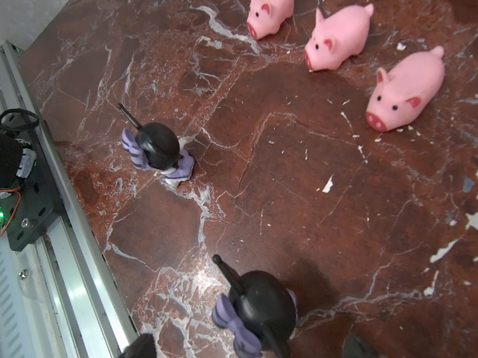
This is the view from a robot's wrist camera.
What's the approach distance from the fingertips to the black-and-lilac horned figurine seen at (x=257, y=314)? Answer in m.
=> 0.015m
